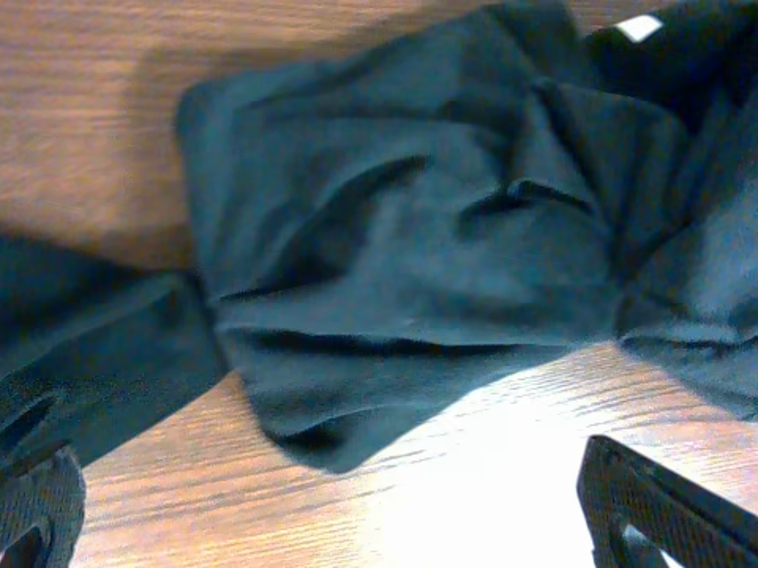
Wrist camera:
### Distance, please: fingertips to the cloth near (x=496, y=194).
About 161 mm.

